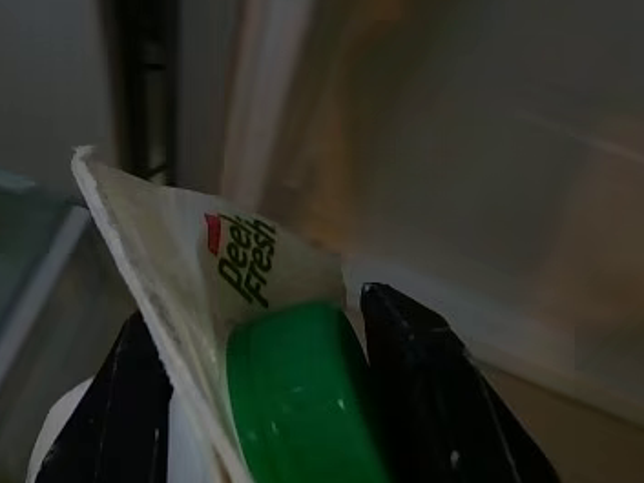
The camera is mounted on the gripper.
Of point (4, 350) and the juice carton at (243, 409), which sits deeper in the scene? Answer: Point (4, 350)
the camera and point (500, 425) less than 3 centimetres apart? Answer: No
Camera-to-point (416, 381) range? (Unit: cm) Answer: 7.8 centimetres
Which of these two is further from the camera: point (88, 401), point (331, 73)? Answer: Point (331, 73)
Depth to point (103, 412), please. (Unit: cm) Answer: 7.3 centimetres
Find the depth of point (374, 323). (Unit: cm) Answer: 9.3 centimetres
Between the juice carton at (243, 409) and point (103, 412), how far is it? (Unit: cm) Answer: 1.5 centimetres
